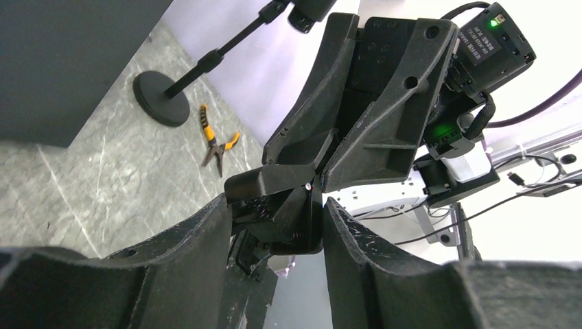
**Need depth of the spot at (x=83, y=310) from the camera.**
The depth is 4.4 centimeters.

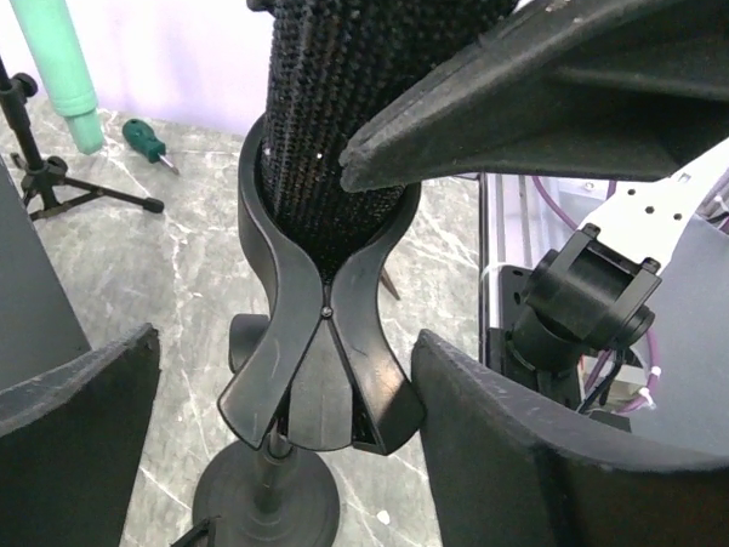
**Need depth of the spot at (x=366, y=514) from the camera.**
The depth is 40.3 centimeters.

